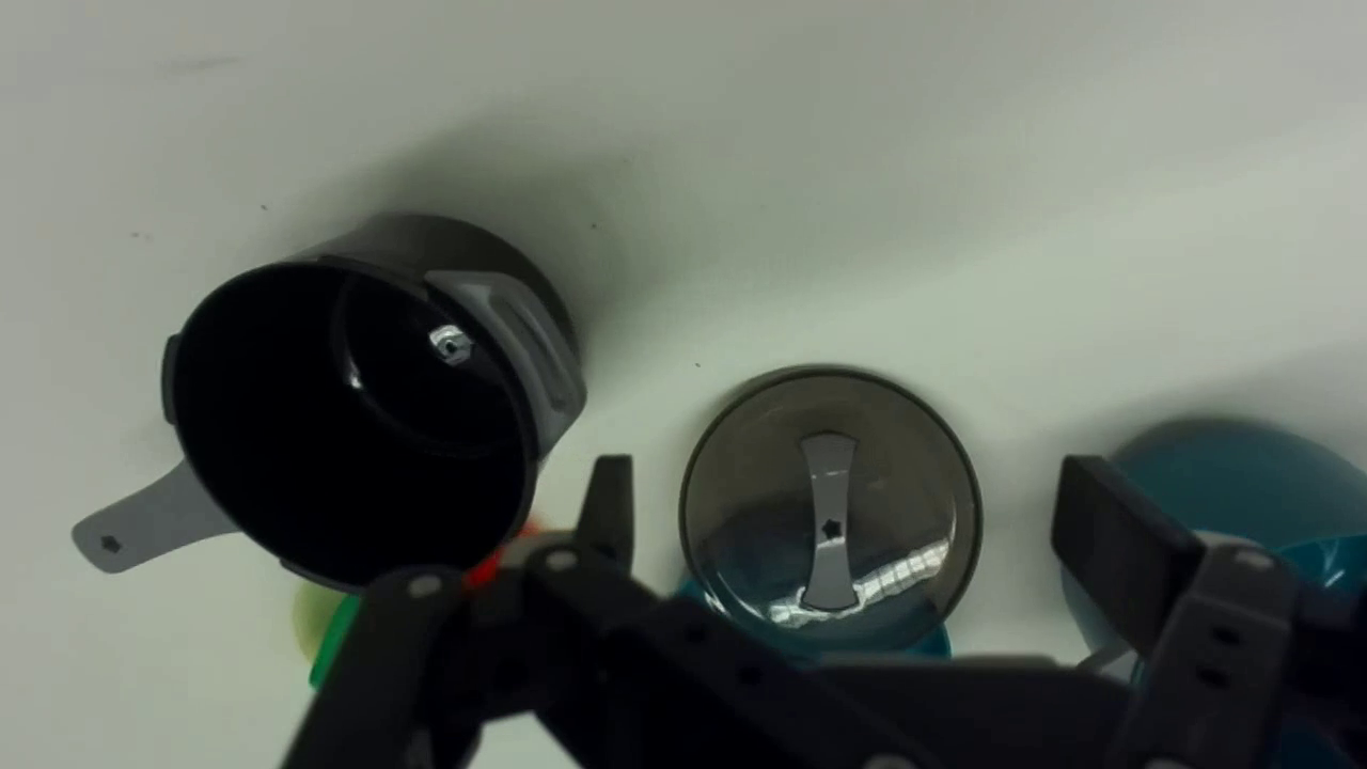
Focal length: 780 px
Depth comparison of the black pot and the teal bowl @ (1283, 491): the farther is the black pot.
